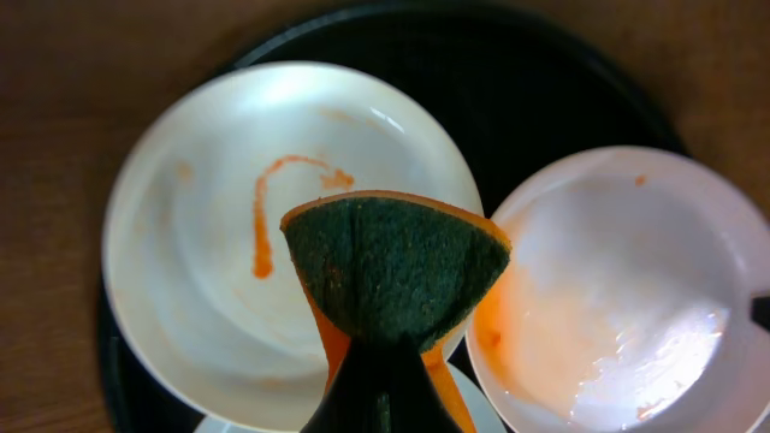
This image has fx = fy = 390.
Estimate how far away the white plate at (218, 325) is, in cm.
19.2
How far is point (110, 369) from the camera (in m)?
0.198
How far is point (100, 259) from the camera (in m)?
0.220
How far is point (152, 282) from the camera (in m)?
0.185
